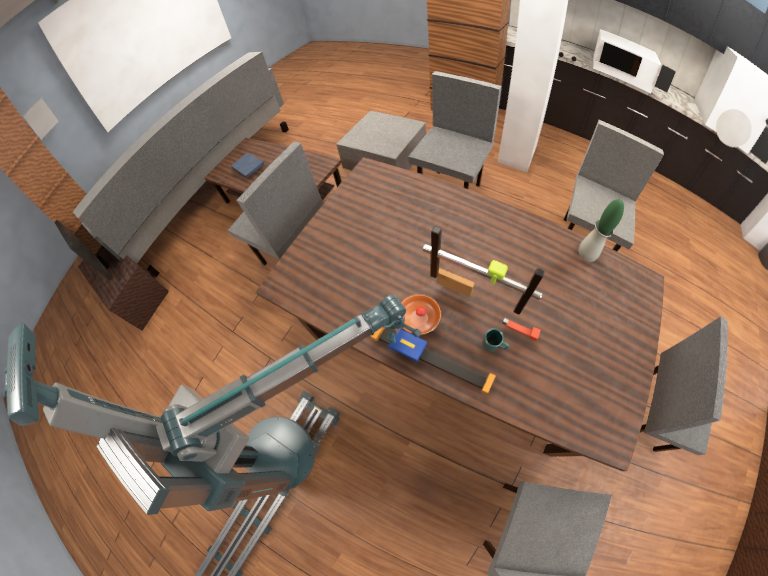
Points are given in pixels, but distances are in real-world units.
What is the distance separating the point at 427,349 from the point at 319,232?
822mm

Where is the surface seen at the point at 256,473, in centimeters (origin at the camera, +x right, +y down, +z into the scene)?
(-58.8, 85.5, 128.1)

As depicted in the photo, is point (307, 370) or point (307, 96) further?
point (307, 96)

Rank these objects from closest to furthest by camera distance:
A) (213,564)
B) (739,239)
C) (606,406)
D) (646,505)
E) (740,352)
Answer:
(606,406), (646,505), (213,564), (740,352), (739,239)

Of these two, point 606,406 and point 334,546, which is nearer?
point 606,406

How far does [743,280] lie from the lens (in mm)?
1950

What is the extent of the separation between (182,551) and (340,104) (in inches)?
186.26

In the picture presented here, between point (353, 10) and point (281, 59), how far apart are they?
5.081 feet

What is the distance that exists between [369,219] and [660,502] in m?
2.700

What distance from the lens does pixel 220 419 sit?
0.876 meters

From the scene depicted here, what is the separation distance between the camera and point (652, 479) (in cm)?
144.5

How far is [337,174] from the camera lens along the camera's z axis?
259.8 cm

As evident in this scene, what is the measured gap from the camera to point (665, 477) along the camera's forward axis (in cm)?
142.3

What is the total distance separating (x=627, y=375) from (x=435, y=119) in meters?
2.200

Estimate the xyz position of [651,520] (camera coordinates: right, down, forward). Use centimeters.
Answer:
(180.5, 156.9, 130.4)

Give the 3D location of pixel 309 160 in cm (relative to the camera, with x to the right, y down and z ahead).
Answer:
(-61.3, -104.8, 253.7)

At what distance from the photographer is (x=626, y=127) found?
2.534 m

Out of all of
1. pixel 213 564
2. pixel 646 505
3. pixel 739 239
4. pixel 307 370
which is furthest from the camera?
pixel 739 239

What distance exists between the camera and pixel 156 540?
154.6 centimetres

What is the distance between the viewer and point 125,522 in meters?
1.596

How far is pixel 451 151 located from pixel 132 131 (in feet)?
13.363

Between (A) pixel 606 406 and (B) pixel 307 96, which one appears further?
(B) pixel 307 96

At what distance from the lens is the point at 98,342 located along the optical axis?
2.402 metres
